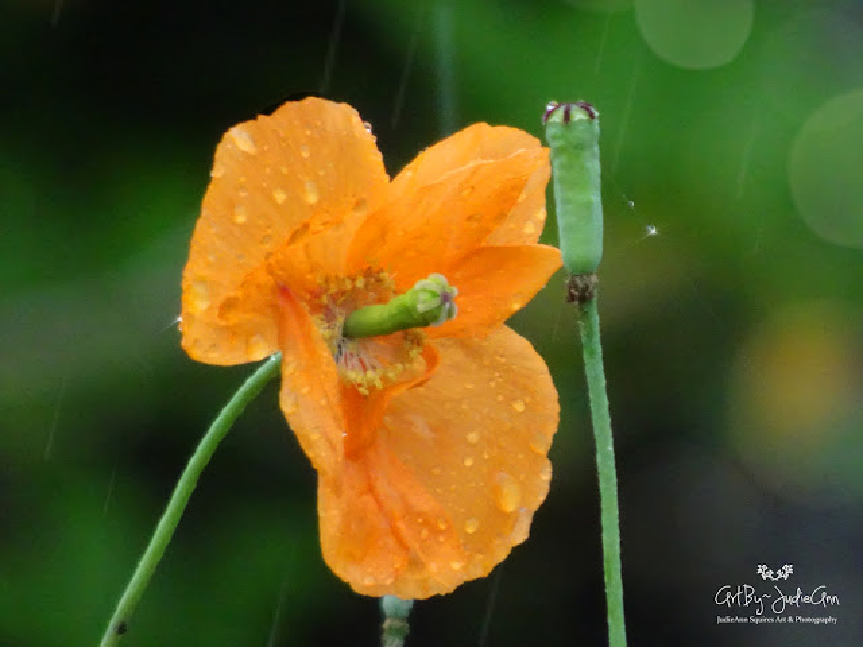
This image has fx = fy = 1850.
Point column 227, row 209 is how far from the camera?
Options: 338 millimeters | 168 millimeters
168 millimeters
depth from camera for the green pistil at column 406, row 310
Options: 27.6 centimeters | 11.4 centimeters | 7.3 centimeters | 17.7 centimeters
17.7 centimeters
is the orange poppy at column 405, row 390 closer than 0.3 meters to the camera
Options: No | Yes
Yes
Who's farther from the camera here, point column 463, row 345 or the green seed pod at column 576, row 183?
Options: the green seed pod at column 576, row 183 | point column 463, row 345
point column 463, row 345
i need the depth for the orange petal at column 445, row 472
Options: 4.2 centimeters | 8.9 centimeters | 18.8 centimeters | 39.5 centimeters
18.8 centimeters
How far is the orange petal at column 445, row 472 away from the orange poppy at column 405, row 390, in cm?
0.9 centimeters
